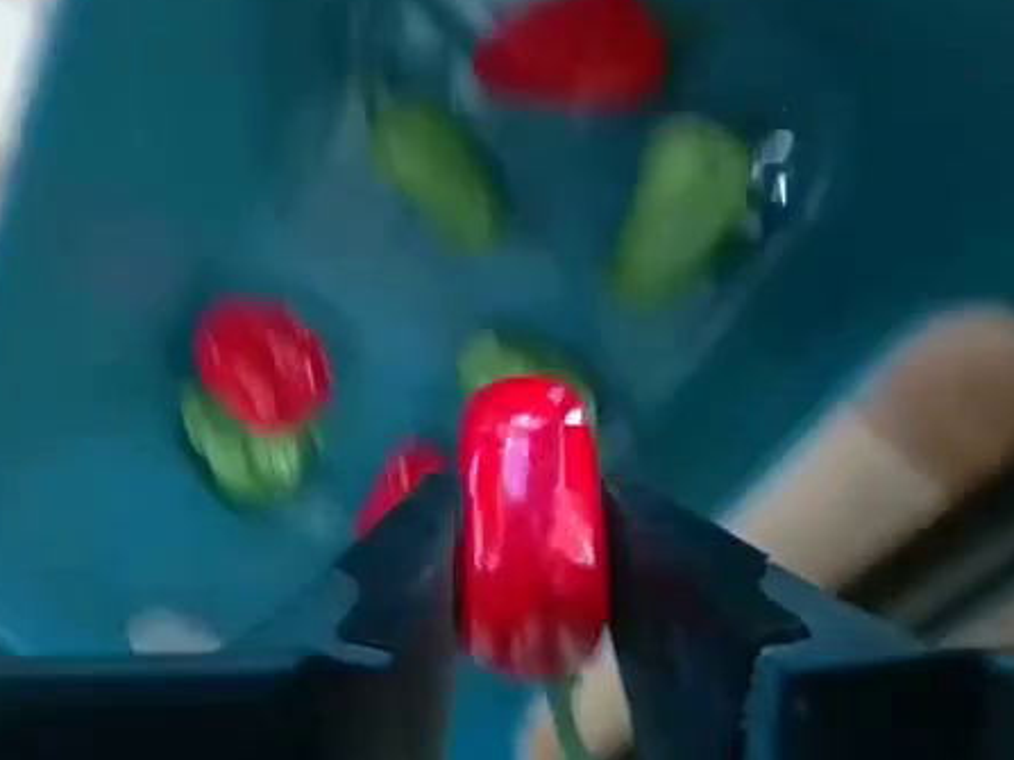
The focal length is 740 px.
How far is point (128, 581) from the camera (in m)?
0.18
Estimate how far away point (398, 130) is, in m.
0.17
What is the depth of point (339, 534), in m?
0.23
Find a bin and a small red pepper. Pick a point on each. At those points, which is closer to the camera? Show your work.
Bin: pixel (139, 237), depth ≈ 16.4 cm
Small red pepper: pixel (529, 511), depth ≈ 9.1 cm
Compare the depths: 9.1 < 16.4
Closer: small red pepper
